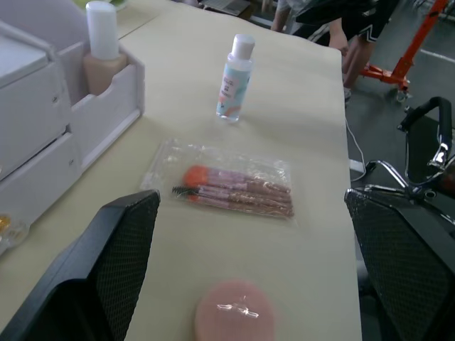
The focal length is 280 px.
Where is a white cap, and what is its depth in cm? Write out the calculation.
Location: (102, 13)
Endpoints: (89, 31), (117, 29)
Size in pixels = sqrt((117 - 89)^2 + (31 - 29)^2) = 28 px
Physical size: about 2.4 cm
Depth = focal length * physical size / size in pixels = 280 * 2.4 / 28 = 24.0 cm
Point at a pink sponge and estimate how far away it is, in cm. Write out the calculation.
Location: (234, 312)
Endpoints: (197, 310), (271, 310)
Size in pixels = 271 - 197 = 74 px
Physical size: about 5.4 cm
Depth = focal length * physical size / size in pixels = 280 * 5.4 / 74 = 20.4 cm
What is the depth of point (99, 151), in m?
0.27
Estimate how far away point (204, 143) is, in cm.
32.7
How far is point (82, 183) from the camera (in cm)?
25.6
